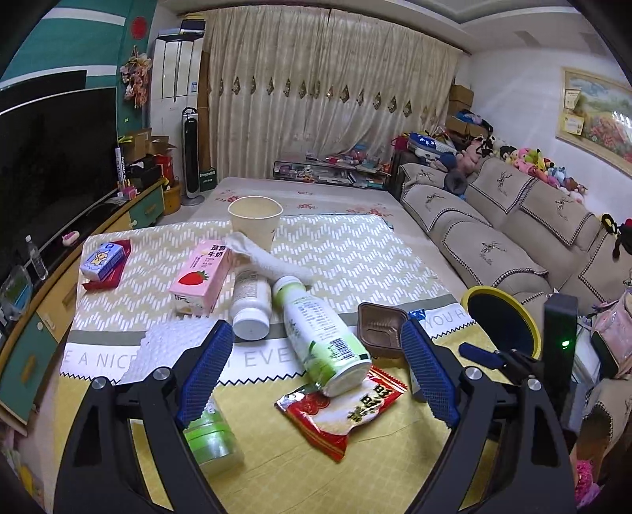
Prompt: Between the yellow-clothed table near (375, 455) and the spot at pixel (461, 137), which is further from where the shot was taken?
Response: spot at pixel (461, 137)

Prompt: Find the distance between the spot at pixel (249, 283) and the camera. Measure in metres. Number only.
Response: 0.267

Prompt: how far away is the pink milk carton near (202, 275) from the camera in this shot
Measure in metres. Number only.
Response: 0.278

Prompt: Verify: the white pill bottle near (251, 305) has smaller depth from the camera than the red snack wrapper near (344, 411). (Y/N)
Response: N.

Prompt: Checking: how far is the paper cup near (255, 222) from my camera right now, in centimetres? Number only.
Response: 32.5

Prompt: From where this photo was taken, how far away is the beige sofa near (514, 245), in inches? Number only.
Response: 46.6

